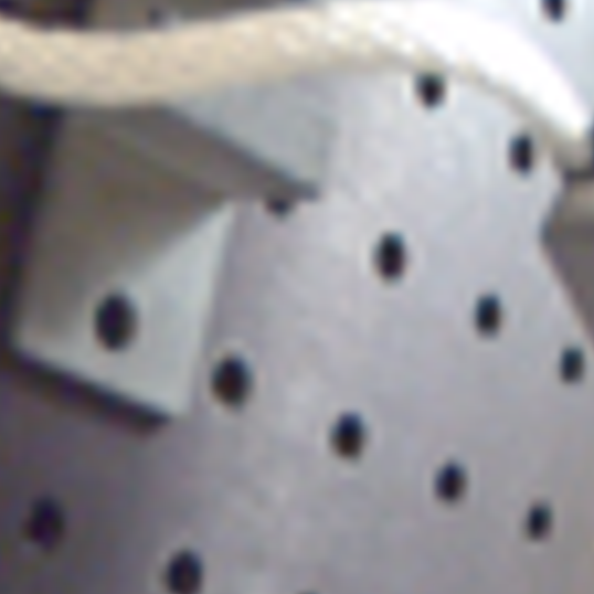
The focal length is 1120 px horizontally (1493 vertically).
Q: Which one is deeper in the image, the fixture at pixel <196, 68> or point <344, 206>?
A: Point <344, 206>.
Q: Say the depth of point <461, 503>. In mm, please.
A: 206 mm.
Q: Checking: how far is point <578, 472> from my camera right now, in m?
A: 0.224 m.
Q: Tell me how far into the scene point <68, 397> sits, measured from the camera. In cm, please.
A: 16.3 cm.
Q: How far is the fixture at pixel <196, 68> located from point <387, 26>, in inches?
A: 0.9 in.
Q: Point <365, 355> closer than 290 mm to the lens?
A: Yes.
